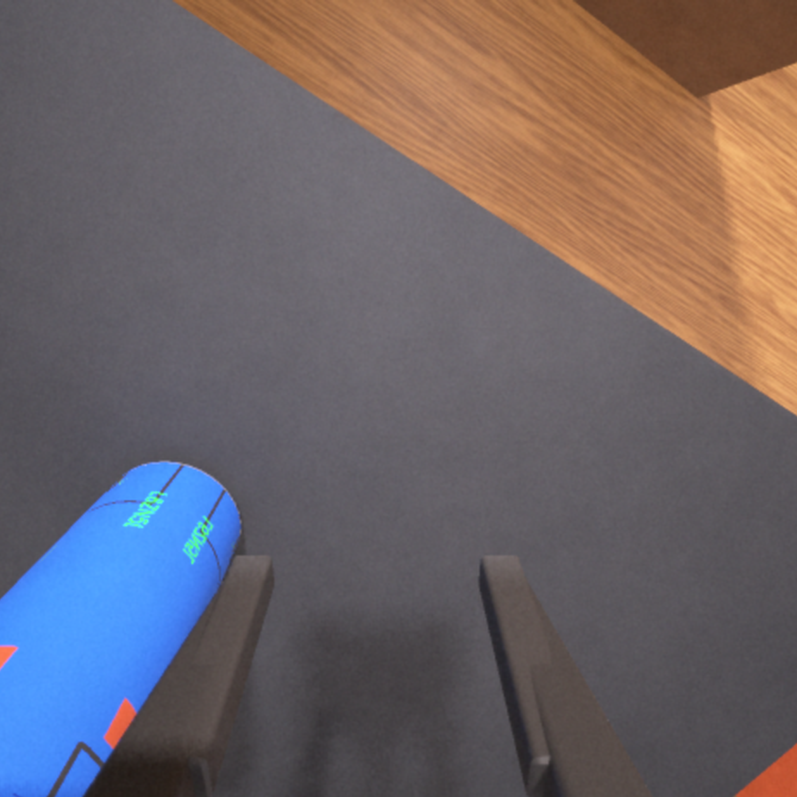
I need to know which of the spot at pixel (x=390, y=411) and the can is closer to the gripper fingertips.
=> the can
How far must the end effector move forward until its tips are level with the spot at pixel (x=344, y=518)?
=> ~10.6cm
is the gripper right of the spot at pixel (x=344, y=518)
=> yes
